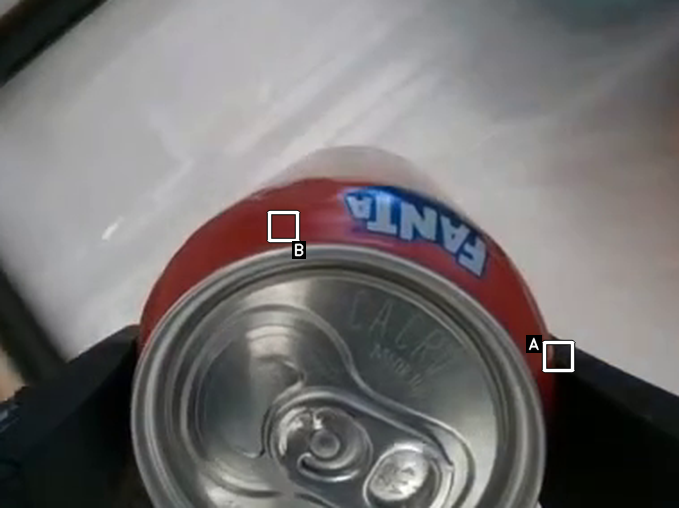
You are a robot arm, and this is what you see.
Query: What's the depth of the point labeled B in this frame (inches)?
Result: 3.0 inches
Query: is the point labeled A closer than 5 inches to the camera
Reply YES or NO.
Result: YES
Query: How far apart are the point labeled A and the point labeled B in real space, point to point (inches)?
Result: 1.9 inches
